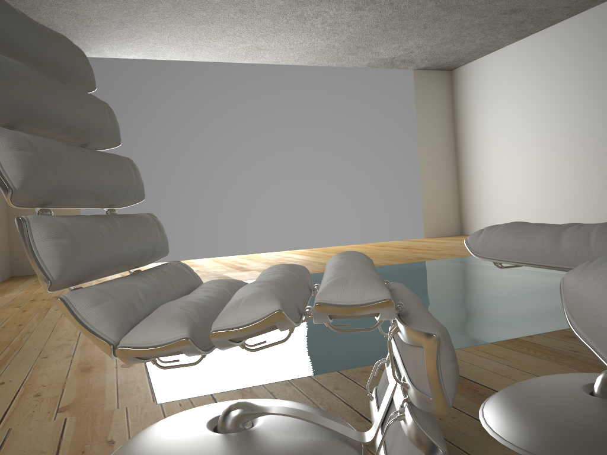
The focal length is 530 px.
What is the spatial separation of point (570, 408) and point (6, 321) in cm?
285

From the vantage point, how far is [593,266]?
1.76 feet

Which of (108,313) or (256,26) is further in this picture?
(256,26)

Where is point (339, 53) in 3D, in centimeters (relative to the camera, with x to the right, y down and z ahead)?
(46, -198, 659)

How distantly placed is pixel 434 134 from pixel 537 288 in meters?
5.15

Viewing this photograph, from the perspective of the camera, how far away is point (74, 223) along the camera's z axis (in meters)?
0.92

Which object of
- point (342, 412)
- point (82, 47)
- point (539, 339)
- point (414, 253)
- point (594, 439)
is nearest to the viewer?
point (594, 439)

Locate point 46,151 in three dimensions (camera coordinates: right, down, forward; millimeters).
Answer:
(-452, -106, 925)

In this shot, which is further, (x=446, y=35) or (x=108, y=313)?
(x=446, y=35)

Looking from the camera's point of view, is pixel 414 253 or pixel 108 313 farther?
pixel 414 253

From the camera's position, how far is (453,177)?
7812mm

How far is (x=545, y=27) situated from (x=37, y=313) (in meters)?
5.97

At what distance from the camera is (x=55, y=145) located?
0.96m

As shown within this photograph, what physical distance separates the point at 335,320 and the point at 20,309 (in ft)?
7.03

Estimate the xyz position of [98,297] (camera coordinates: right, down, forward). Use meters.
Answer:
(-0.34, 0.14, 0.86)

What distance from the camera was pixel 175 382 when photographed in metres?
1.61

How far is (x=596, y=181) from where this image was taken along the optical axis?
222 inches

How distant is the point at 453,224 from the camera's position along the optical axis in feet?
25.6

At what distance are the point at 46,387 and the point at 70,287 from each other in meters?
0.86

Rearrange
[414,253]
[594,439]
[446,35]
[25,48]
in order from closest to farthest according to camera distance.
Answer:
[594,439] < [25,48] < [414,253] < [446,35]

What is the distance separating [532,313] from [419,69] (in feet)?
19.6

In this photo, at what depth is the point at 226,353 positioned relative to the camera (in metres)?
1.91

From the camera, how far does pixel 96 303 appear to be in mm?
852
